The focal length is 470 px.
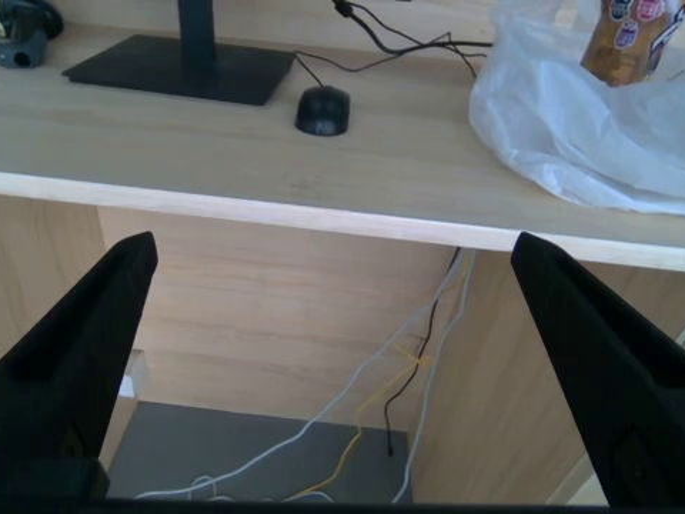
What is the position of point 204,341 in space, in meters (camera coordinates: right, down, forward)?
(-0.323, 0.201, 1.065)

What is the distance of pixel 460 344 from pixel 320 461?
19.22 inches

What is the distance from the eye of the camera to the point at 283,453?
1123mm

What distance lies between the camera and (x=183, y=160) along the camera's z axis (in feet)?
1.160

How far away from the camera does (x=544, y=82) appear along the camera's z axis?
379mm

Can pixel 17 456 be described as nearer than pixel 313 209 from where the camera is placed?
Yes

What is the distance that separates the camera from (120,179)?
1.042 feet

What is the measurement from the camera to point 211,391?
117.8 centimetres

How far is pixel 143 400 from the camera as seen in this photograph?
1.204m

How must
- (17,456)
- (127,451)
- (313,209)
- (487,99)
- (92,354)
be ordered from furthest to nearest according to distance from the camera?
(127,451)
(487,99)
(313,209)
(92,354)
(17,456)

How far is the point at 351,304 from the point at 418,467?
428 millimetres

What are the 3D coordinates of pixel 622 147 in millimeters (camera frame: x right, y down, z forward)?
(199, -77, 345)

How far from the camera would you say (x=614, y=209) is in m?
0.367

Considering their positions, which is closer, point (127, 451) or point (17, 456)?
point (17, 456)

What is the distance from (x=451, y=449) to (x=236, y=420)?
1.865 feet

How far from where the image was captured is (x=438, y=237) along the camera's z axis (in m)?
0.331

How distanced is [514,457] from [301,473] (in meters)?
0.608

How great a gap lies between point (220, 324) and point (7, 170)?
750mm

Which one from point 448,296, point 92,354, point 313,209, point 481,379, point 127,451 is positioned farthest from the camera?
point 127,451

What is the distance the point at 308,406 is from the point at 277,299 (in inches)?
14.51

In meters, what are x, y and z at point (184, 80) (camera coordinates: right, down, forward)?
(-0.169, -0.189, 0.487)

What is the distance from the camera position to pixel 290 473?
109.5cm

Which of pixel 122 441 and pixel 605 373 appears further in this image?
pixel 122 441
